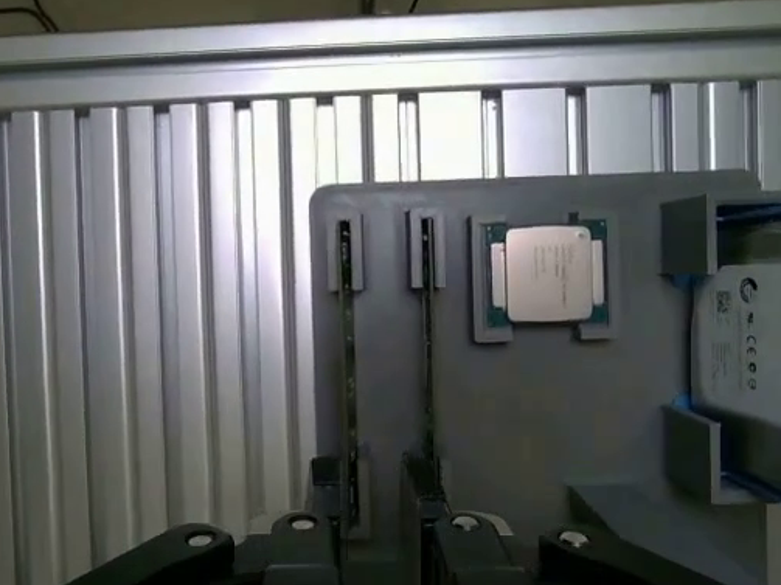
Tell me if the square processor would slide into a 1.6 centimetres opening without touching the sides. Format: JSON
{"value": false}
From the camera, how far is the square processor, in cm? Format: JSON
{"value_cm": 27}
